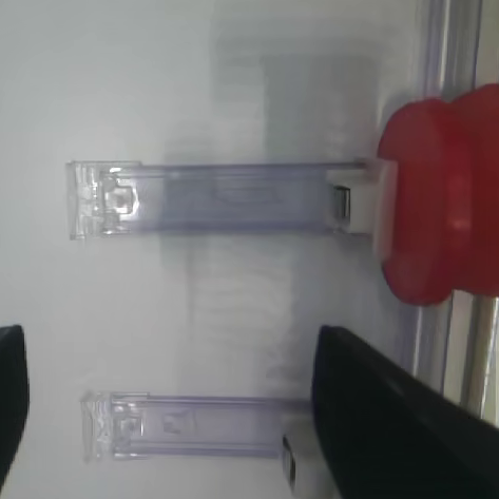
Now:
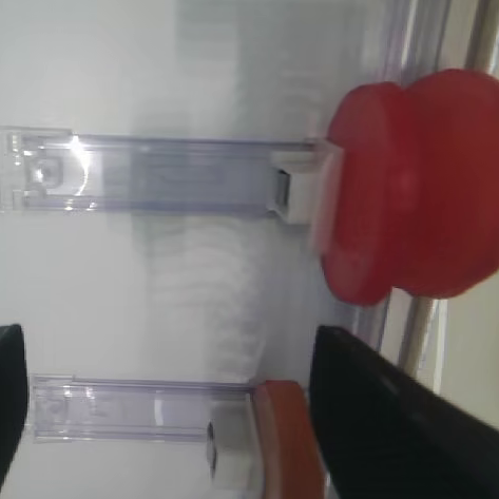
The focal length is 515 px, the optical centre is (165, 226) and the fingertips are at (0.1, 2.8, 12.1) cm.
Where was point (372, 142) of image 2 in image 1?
[426, 153]
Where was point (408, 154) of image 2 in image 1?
[463, 159]
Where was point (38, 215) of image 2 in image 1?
[113, 240]
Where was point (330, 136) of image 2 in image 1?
[380, 153]
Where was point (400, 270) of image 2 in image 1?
[463, 268]
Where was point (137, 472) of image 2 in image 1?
[211, 488]
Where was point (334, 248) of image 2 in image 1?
[395, 254]
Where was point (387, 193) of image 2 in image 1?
[445, 198]
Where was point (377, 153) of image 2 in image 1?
[433, 161]
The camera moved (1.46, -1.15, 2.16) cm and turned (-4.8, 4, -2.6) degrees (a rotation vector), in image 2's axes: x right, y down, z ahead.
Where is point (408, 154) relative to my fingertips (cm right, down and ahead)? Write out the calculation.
In image 1: (463, 159)
Lens distortion: small
Without the rotation = (463, 159) rotated by (4.8, -4, 2.6) degrees = (424, 130)
Parallax in y = 130 - 154 = -24 px
Pixels from centre = 130 - 226 = -96 px
Depth = (focal length * move down - pixels from centre * move ahead) / parallax = (515 * (-1.15) - (-96) * 2.16) / (-24) = (-592.25 - (-207.36)) / (-24) = -384.89 / (-24) = 16.0 cm
Right of the camera = (x - centre x) * depth / focal length = (408 - 165) * 16.0 / 515 = 7.5 cm
Down from the camera = (y - centre y) * depth / focal length = (154 - 226) * 16.0 / 515 = -2.2 cm
From the fingertips = (right, down, depth) - fingertips = (7.5, -2.2, 16.0) - (0.1, 2.8, 12.1) = (7.4, -5.0, 3.9) cm
If I closed now, would that point be between the fingertips? no
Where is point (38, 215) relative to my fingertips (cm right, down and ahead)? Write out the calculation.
In image 1: (113, 240)
Lens distortion: small
Without the rotation = (113, 240) rotated by (4.8, -4, 2.6) degrees = (77, 194)
Parallax in x = 77 - 38 = 39 px
Pixels from centre = 77 - 165 = -88 px
Depth = (focal length * move right - pixels from centre * move ahead) / parallax = (515 * 1.46 - (-88) * 2.16) / 39 = (751.9 - (-190.08)) / 39 = 941.98 / 39 = 24.2 cm
Right of the camera = (x - centre x) * depth / focal length = (38 - 165) * 24.2 / 515 = -6.0 cm
Down from the camera = (y - centre y) * depth / focal length = (215 - 226) * 24.2 / 515 = -0.5 cm
From the fingertips = (right, down, depth) - fingertips = (-6.0, -0.5, 24.2) - (0.1, 2.8, 12.1) = (-6.1, -3.3, 12.1) cm
If I closed now, would that point be between the fingertips? no
